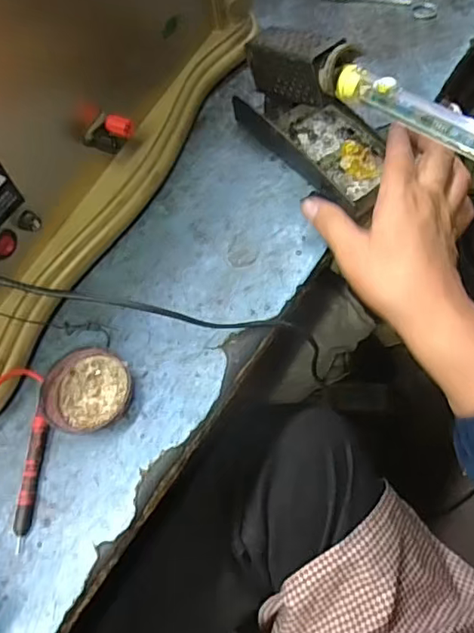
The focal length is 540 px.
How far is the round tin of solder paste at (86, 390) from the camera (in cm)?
39.1
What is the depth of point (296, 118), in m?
0.41
